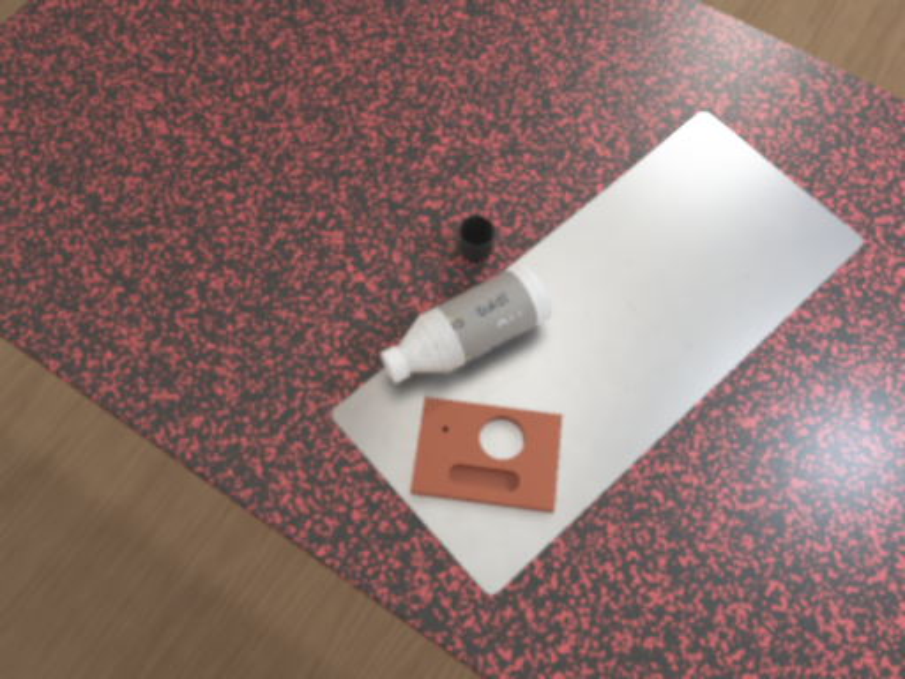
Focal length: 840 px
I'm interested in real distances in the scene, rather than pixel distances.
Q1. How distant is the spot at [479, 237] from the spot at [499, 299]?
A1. around 4.4 inches

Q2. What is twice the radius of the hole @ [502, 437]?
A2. around 1.6 inches

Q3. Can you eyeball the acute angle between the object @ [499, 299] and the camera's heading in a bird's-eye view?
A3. around 57 deg

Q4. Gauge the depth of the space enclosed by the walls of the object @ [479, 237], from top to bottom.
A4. around 1.2 inches

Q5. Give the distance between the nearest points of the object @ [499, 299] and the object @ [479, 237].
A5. around 1.3 inches

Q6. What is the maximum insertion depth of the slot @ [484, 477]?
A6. around 0.3 inches

